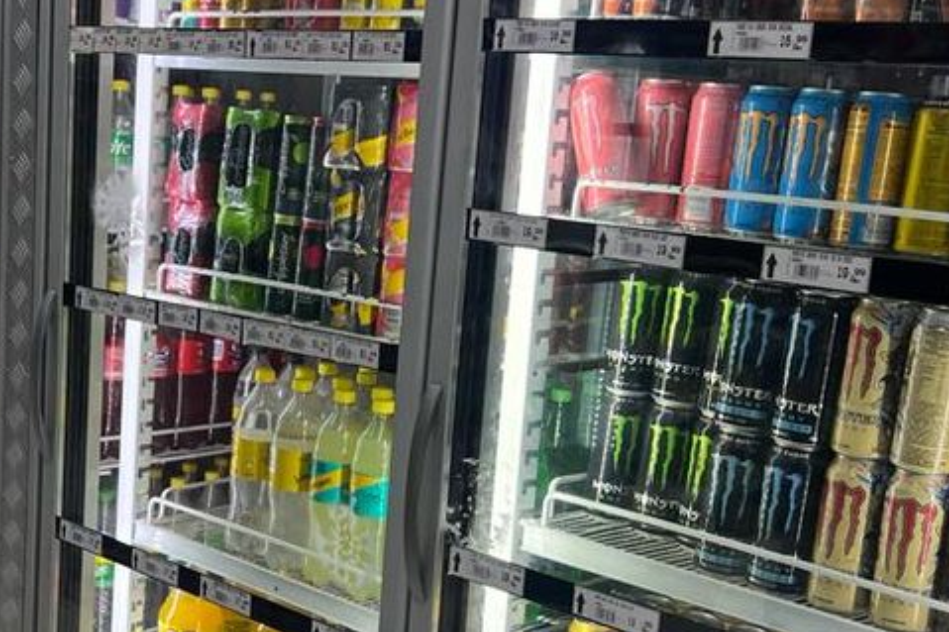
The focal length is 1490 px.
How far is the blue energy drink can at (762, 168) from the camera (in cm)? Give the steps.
Opposite edges: (768, 85), (745, 235)
Real span ≈ 18.5 cm
Span in the image = √((768 − 745)² + (235 − 85)²) = 152 px
Depth = focal length × real span ÷ span in the image = 1490 × 18.5 ÷ 152 = 181.3 cm
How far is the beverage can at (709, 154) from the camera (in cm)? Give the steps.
Opposite edges: (718, 82), (697, 228)
Real span ≈ 18.9 cm
Span in the image = √((718 − 697)² + (228 − 82)²) = 148 px
Depth = focal length × real span ÷ span in the image = 1490 × 18.9 ÷ 148 = 190.3 cm
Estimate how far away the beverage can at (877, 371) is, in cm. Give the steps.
Opposite edges: (886, 300), (856, 461)
Real span ≈ 19.2 cm
Span in the image = √((886 − 856)² + (461 − 300)²) = 164 px
Depth = focal length × real span ÷ span in the image = 1490 × 19.2 ÷ 164 = 174.4 cm
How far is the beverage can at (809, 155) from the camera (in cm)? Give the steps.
Opposite edges: (820, 87), (798, 240)
Real span ≈ 18.3 cm
Span in the image = √((820 − 798)² + (240 − 87)²) = 155 px
Depth = focal length × real span ÷ span in the image = 1490 × 18.3 ÷ 155 = 175.9 cm
